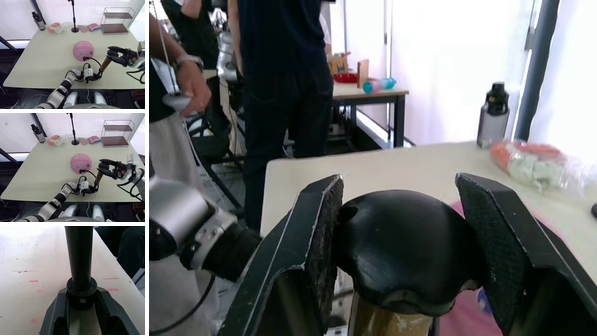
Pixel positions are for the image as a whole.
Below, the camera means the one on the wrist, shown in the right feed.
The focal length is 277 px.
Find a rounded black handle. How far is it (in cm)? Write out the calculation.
Pixel: (405, 249)
Opposite edges: (333, 240), (486, 265)
Span in pixels = √((486 − 333)² + (265 − 240)²) = 155 px
True span ≈ 4.2 cm
Distance from the camera = focal length × true span ÷ span in pixels = 277 × 4.2 ÷ 155 = 7.5 cm
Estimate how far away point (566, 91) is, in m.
0.847
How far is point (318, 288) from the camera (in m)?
0.063
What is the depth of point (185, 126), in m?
0.803
